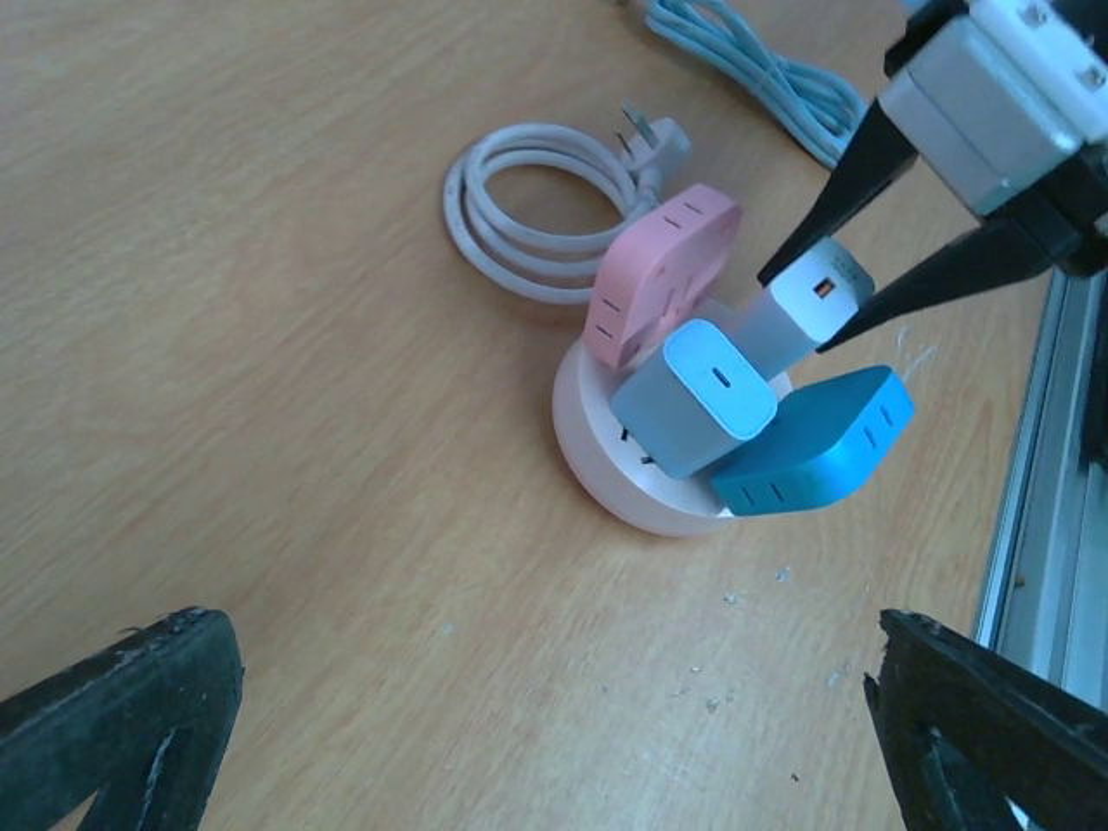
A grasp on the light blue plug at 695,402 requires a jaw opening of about 4.5 centimeters.
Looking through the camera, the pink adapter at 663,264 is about 22.0 centimeters away.
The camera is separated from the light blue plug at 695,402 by 21.6 centimeters.
